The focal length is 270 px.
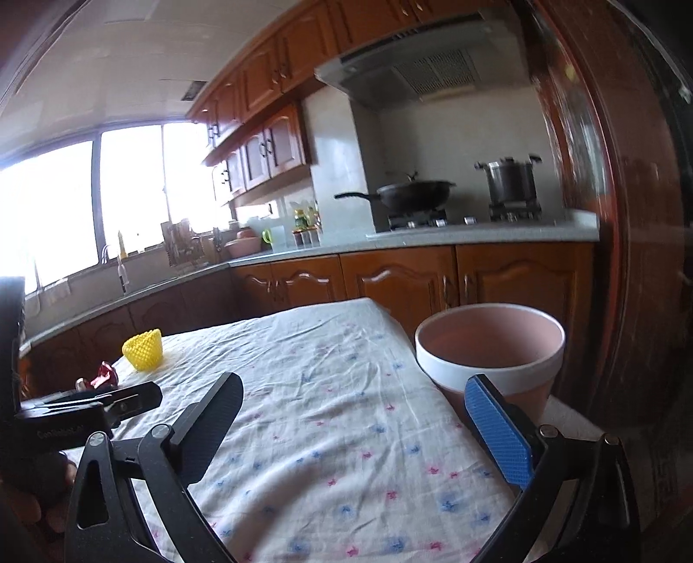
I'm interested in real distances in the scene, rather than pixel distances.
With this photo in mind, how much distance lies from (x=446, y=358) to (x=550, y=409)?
0.28m

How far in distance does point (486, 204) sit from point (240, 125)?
5.017ft

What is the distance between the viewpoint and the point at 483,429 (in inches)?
3.38

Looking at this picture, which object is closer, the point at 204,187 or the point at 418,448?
the point at 418,448

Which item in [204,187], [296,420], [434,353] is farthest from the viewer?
[204,187]

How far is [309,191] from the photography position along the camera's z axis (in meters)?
1.70

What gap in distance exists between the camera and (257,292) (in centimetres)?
143.9

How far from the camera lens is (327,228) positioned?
4.627 ft

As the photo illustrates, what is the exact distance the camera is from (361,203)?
4.066 ft

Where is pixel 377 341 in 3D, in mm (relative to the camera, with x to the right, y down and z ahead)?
(38, 65, 390)

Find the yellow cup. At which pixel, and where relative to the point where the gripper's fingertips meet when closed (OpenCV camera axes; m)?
(143,349), offset (-0.414, 0.066, 0.274)

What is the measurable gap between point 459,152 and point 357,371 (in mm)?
1228

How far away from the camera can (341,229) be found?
1361mm

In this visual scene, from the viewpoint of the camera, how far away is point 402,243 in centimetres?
85.6

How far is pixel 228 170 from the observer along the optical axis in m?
1.73

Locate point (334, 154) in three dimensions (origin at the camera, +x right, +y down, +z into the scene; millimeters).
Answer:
(-91, -734, 1237)

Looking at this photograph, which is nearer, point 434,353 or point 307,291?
point 434,353

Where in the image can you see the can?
(103, 375)

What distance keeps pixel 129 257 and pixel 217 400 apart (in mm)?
1964
